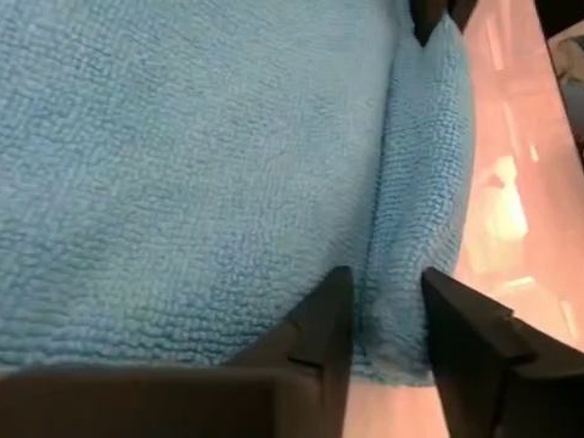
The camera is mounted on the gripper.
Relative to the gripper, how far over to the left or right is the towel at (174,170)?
Left 52 mm.
